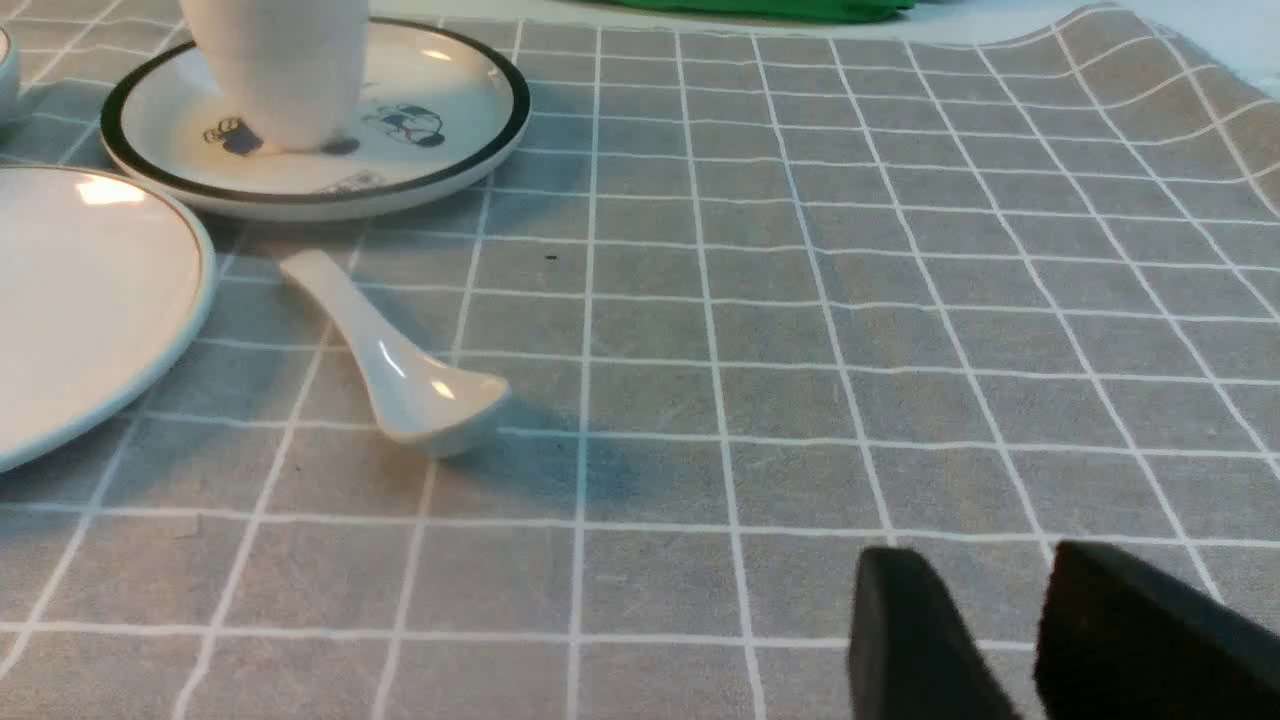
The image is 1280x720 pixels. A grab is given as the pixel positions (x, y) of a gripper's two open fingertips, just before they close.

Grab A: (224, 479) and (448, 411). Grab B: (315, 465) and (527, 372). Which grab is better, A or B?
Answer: B

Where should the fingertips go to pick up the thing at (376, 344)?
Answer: [[321, 389], [435, 335]]

